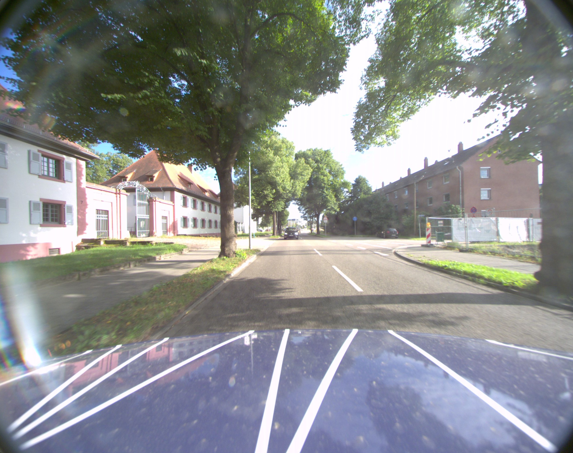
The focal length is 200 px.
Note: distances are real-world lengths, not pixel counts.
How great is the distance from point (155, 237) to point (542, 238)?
88.7 ft

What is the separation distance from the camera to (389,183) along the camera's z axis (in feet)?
178

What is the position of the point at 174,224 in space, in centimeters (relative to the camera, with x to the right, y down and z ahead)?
(-1476, -56, 2636)

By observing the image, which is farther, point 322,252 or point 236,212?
point 236,212

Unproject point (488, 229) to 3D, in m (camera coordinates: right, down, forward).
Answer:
(15.35, 0.04, 15.38)

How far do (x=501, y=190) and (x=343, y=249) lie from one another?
26903 mm

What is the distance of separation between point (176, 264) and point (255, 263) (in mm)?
3493

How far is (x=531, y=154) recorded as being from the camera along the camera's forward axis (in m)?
4.76

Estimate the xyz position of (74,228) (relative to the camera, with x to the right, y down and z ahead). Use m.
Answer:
(-14.85, -0.03, 14.01)

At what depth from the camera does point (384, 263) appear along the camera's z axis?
29.5ft

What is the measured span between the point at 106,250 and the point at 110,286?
33.8ft

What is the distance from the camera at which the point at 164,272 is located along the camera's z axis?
7346mm

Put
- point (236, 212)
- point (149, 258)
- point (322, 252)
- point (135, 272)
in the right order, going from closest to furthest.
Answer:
point (135, 272) < point (149, 258) < point (322, 252) < point (236, 212)

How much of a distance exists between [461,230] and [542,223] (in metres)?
13.7

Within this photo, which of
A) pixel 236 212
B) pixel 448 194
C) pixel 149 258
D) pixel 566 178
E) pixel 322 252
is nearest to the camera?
pixel 566 178

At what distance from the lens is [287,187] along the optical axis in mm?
28408

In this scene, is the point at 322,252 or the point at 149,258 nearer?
the point at 149,258

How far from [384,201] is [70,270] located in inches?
1339

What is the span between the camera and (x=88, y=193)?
15372 mm

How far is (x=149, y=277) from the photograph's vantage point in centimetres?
669

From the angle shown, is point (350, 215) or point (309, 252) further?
point (350, 215)

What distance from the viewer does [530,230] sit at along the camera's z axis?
53.2ft

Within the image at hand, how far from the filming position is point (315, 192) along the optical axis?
38.3 meters
